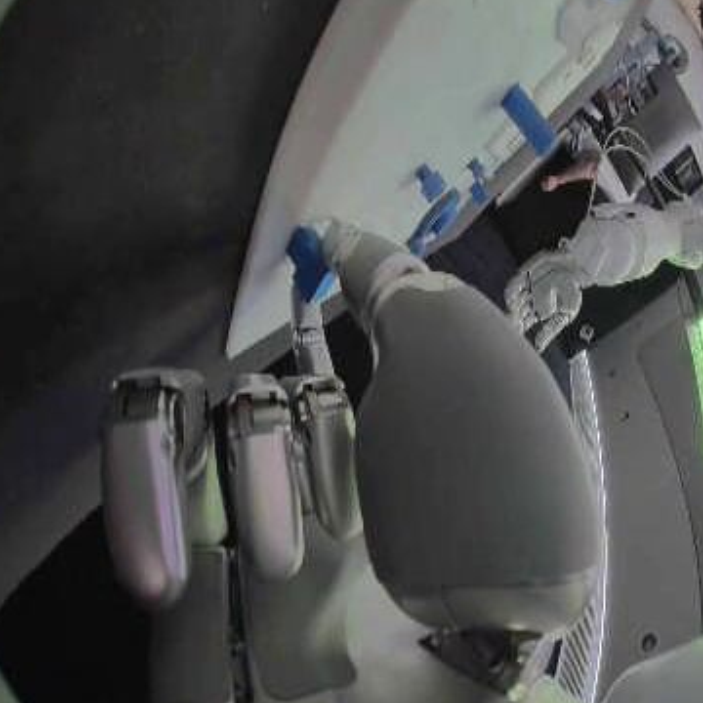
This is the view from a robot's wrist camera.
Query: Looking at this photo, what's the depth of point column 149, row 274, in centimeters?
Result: approx. 7.7 cm
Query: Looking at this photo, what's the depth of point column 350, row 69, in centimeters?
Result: approx. 5.6 cm
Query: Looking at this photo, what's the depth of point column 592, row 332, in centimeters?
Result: approx. 217.4 cm
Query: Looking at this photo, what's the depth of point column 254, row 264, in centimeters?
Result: approx. 11.1 cm
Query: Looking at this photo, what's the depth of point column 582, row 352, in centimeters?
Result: approx. 225.9 cm
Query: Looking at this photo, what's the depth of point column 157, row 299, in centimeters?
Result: approx. 8.9 cm
